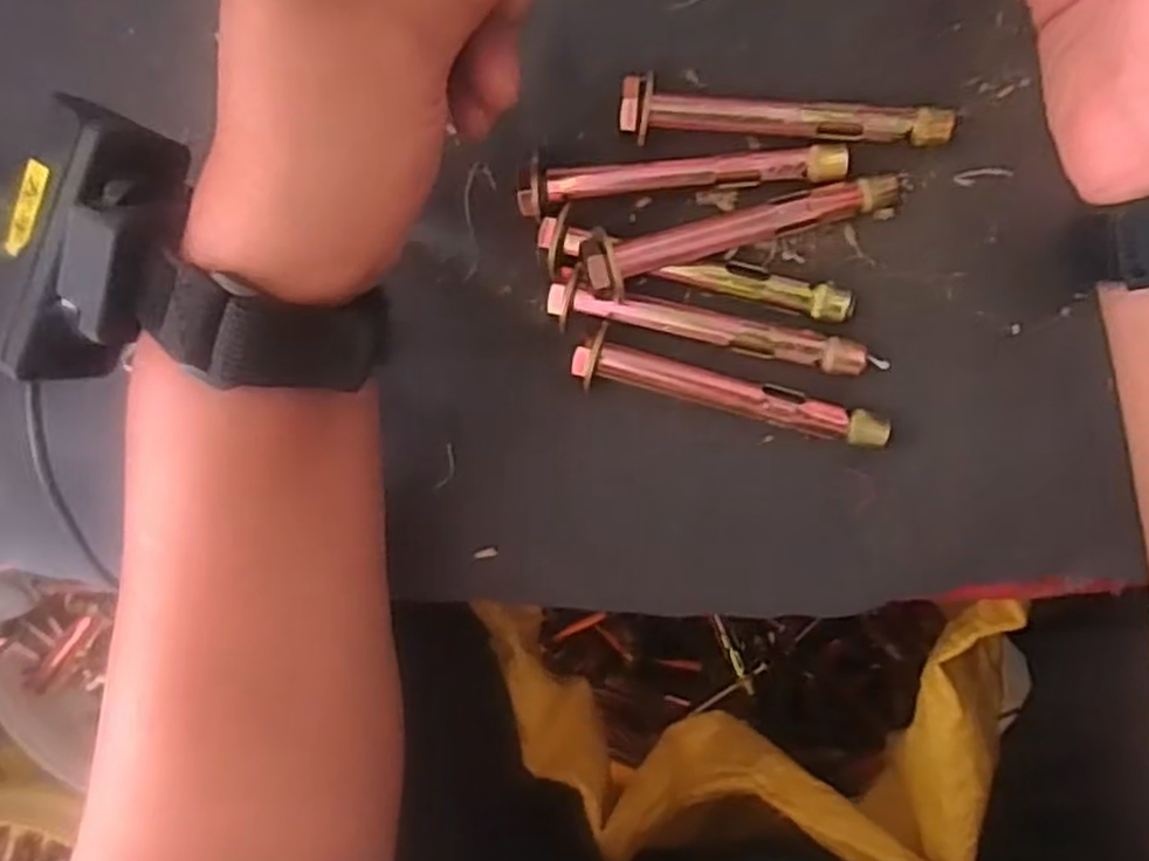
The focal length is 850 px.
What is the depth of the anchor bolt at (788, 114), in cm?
27.1
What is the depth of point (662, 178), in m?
0.270
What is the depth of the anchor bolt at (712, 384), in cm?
28.0
